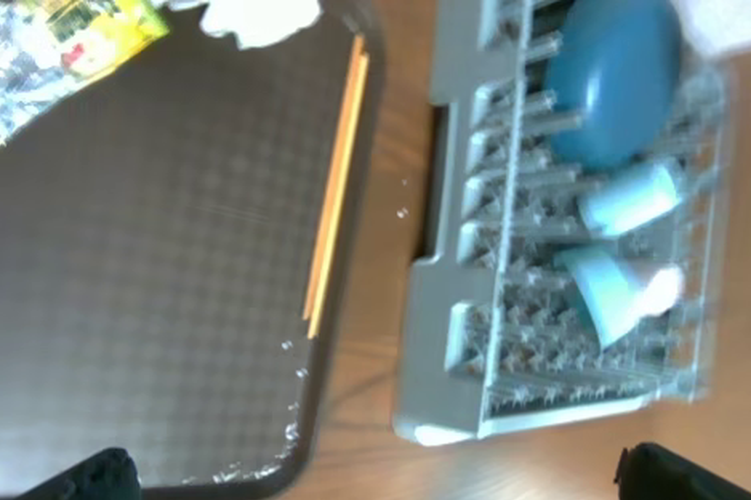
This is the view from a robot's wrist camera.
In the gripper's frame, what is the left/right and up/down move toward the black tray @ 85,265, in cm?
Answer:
Left 17.9 centimetres, down 5.5 centimetres.
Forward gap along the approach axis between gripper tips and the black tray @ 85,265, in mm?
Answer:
222 millimetres.
